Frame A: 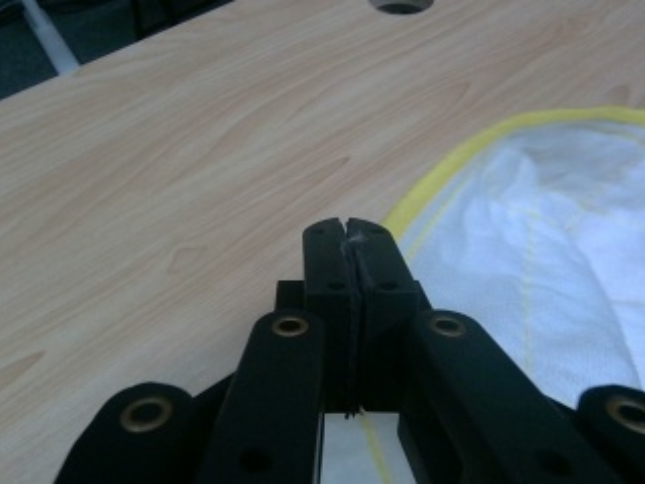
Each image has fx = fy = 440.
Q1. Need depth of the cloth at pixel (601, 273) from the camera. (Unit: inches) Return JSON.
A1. {"result_in": 7.8}

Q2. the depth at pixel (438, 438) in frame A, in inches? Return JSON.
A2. {"result_in": 2.7}

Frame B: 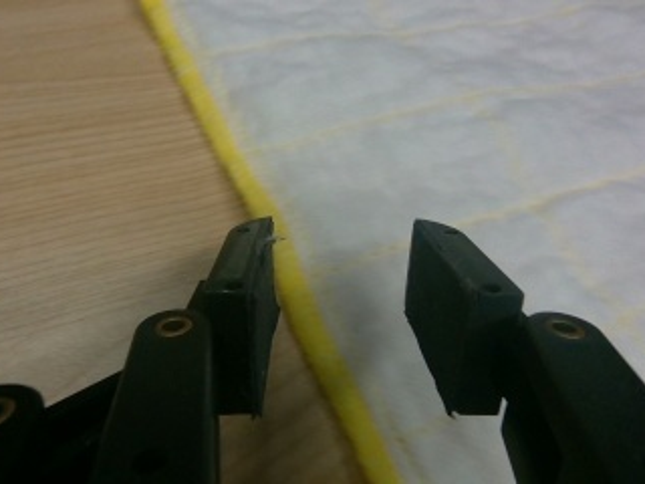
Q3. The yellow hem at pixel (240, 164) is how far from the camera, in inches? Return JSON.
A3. {"result_in": 5.3}

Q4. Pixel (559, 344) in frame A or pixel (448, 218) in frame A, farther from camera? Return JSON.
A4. {"result": "pixel (448, 218) in frame A"}

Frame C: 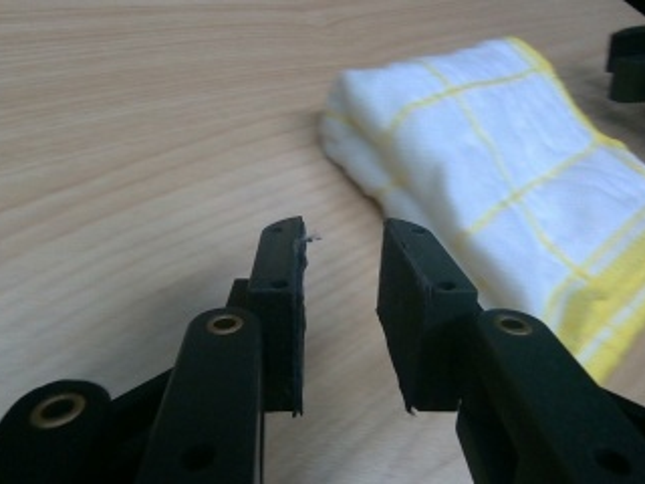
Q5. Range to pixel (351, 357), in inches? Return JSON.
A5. {"result_in": 5.1}

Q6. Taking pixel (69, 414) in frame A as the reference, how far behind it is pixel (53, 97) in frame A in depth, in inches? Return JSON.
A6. {"result_in": 4.4}

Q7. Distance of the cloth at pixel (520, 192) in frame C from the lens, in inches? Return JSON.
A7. {"result_in": 6.4}

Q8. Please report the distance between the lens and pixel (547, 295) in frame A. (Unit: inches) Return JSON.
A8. {"result_in": 7.6}

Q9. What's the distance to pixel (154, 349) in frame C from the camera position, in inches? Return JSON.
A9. {"result_in": 4.4}

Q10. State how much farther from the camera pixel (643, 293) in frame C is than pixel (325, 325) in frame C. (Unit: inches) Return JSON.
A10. {"result_in": 1.3}

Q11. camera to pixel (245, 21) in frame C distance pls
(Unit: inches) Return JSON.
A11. {"result_in": 8.1}

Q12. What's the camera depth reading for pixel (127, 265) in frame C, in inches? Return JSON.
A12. {"result_in": 4.8}

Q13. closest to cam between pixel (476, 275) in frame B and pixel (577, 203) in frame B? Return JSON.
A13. {"result": "pixel (476, 275) in frame B"}

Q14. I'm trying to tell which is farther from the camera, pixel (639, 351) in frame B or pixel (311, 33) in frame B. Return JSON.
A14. {"result": "pixel (311, 33) in frame B"}

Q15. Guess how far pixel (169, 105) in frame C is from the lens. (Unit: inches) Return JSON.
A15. {"result_in": 6.3}

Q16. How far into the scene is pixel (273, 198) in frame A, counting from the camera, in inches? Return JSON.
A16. {"result_in": 8.9}

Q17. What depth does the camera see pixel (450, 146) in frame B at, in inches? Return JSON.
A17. {"result_in": 6.2}

